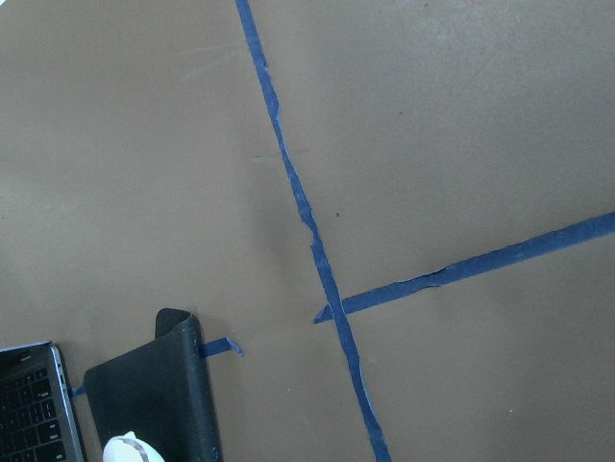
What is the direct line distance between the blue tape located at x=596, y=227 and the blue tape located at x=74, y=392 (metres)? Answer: approx 0.422 m
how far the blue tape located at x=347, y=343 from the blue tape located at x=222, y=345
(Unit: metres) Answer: Just about 0.099 m.
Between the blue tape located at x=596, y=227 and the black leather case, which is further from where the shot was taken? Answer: The black leather case, it's more distant.
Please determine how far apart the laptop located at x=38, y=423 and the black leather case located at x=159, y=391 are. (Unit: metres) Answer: About 0.152 m, straight-line.
